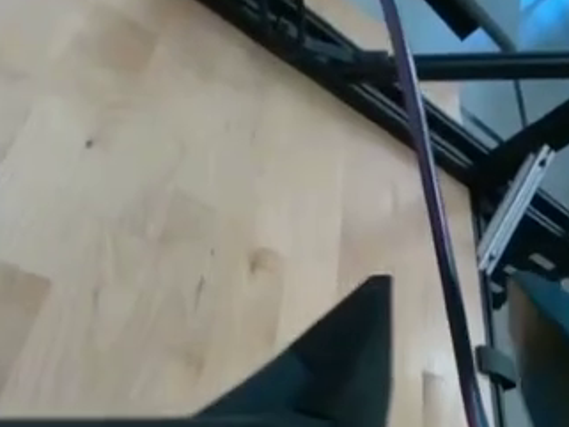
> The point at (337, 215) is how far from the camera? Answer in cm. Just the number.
49.1
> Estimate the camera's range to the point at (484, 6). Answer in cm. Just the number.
77.7
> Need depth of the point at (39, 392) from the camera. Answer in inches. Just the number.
11.9
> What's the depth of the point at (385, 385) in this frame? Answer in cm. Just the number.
9.2
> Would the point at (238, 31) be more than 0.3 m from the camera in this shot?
yes
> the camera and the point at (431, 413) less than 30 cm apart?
no
